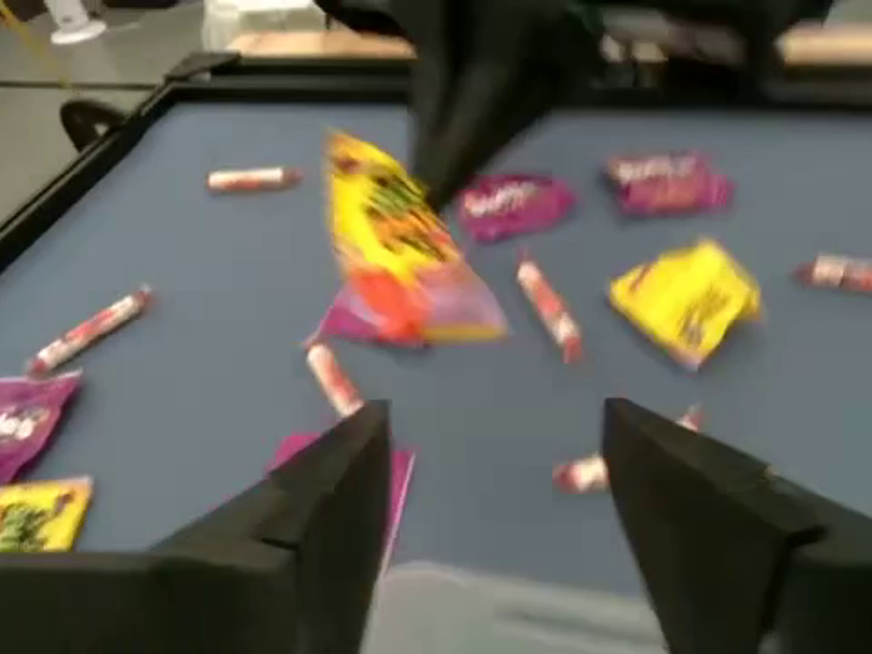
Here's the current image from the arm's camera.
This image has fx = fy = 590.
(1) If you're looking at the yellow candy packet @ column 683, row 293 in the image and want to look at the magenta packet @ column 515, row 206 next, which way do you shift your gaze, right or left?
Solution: Left.
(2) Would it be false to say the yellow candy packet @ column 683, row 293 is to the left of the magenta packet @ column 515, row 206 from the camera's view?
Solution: Yes.
